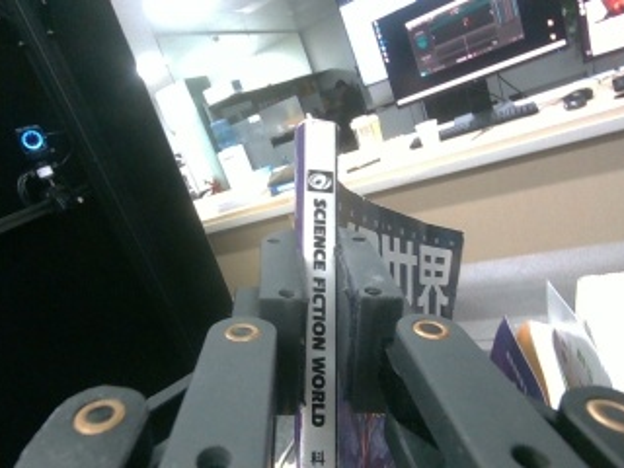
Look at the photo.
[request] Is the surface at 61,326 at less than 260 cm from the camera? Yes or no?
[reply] yes
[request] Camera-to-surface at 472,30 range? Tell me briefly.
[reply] 158 cm, roughly.
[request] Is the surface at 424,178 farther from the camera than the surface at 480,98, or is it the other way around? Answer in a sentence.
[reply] It's the surface at 480,98.
